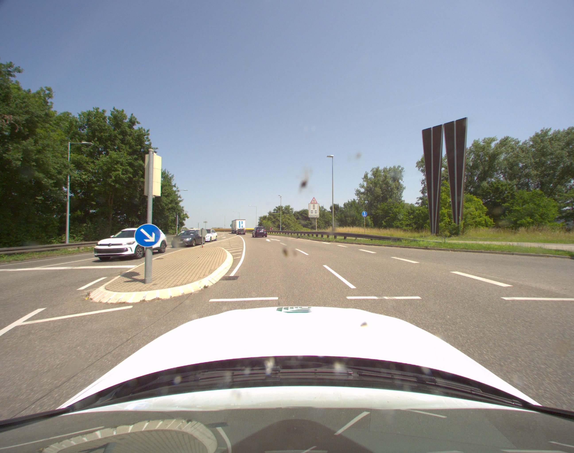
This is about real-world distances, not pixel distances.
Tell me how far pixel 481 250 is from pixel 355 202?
2339 inches

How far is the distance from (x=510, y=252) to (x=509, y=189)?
58.2 meters

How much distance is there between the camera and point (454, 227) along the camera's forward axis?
21075 millimetres

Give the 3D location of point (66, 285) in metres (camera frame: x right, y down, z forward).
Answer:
(-6.24, 1.65, 5.98)

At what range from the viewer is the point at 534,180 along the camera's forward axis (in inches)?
2078

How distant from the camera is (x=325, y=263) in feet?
26.8

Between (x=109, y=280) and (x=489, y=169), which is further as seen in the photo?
(x=489, y=169)

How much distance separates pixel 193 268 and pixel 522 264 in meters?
11.0

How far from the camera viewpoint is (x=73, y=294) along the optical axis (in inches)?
203

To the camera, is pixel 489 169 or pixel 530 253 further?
pixel 489 169

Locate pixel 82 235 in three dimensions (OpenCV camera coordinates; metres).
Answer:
(-19.29, 0.89, 19.85)

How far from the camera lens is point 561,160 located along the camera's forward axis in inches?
2019

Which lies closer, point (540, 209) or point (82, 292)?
point (82, 292)

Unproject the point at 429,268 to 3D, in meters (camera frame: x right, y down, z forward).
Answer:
(4.39, 1.36, 6.81)

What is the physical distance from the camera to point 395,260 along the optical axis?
8482mm

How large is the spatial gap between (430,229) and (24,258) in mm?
33122

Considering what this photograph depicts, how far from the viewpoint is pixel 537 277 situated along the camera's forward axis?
5.46m

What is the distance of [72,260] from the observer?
11.4 meters

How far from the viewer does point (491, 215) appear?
51.7 m

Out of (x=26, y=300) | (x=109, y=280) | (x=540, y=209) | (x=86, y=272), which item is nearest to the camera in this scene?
(x=26, y=300)

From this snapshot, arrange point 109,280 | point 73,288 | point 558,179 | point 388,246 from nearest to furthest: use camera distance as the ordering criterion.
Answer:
point 73,288 < point 109,280 < point 388,246 < point 558,179

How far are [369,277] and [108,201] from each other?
27135mm

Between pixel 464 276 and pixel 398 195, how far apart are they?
78375 millimetres
